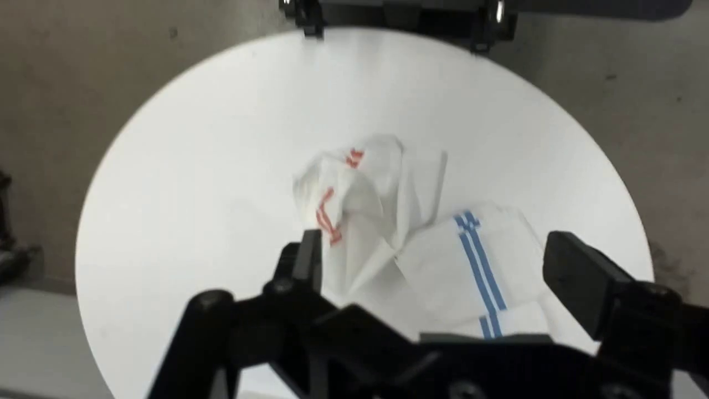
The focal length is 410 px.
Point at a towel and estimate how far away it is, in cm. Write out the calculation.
Position in the image: (368, 184)
Edges: (357, 143), (395, 253)
Apparent size = √((395 - 357)² + (253 - 143)²) = 116 px
Actual size ≈ 16.8 cm
Depth = focal length · actual size / apparent size = 410 · 16.8 / 116 = 59.4 cm
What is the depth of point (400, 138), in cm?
58.3
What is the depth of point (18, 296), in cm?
169.6
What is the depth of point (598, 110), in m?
1.277
